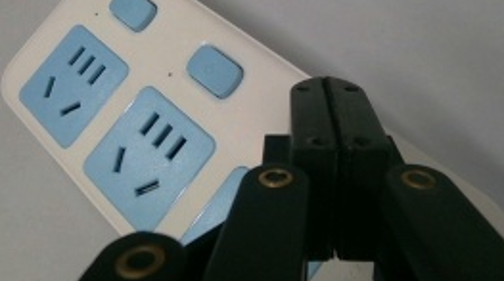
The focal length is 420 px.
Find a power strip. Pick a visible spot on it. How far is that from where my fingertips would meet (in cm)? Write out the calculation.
Where the fingertips would meet: at (313, 112), depth ~ 11.2 cm
Power strip: at (148, 90), depth ~ 13.1 cm
Forward = object depth - fingertip depth = 13.1 - 11.2 = 1.9 cm
Right of the fingertips ~ -5.0 cm
Down from the fingertips ~ -0.5 cm
Straight-line distance = sqrt(forward**2 + right**2 + down**2) = sqrt(1.9**2 + (-5.0)**2 + (-0.5)**2) = 5.4 cm
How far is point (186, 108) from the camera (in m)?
0.125
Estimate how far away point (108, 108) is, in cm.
13.3
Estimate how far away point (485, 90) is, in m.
0.130
